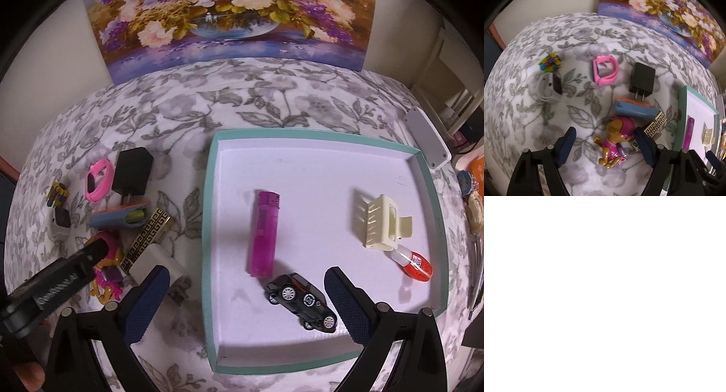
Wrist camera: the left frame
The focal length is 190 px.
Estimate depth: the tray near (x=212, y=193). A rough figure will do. 17 cm
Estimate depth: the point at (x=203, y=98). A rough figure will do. 23 cm
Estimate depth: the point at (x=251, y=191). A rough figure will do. 19 cm
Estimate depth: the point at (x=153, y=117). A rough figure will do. 23 cm
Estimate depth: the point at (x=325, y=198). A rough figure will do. 18 cm
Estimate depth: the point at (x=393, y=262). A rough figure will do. 16 cm
